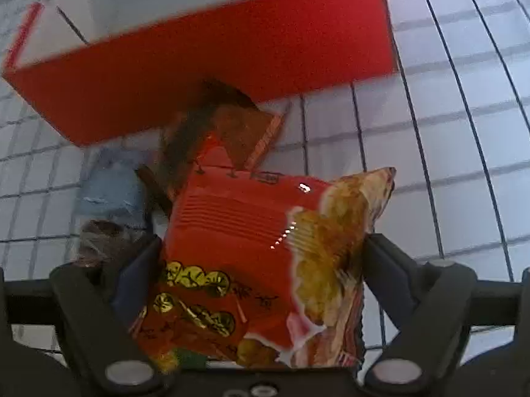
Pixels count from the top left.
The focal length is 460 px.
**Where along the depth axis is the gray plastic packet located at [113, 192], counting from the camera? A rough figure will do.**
32 cm

